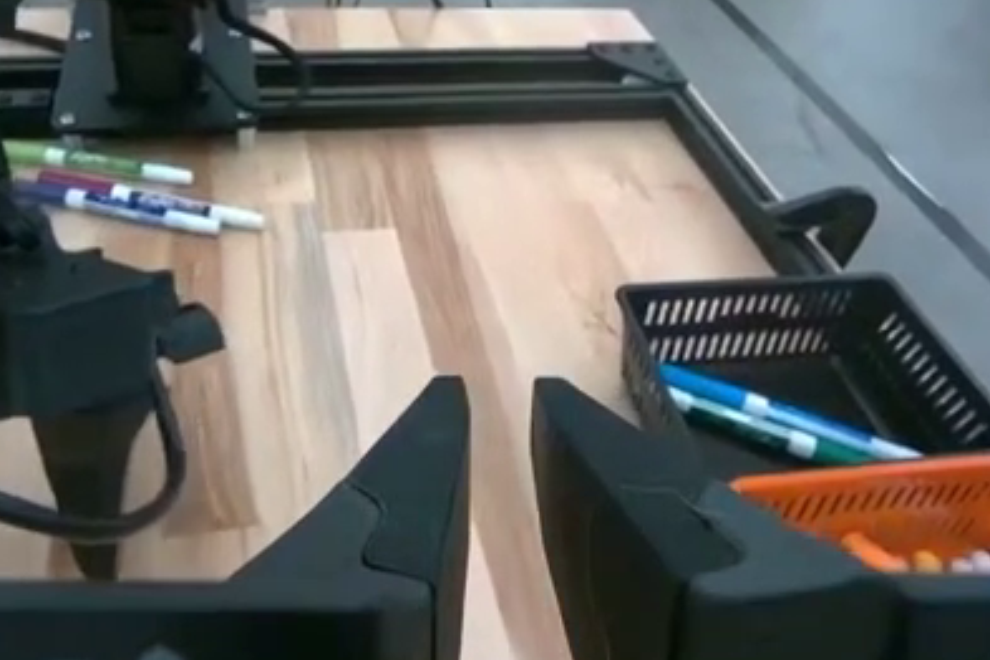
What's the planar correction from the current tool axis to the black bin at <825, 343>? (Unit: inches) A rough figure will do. right 8, down 5
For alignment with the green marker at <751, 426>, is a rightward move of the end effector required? Yep
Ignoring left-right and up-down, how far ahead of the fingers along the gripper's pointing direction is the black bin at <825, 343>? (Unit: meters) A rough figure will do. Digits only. 0.30
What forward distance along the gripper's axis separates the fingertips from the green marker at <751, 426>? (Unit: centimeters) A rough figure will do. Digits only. 24
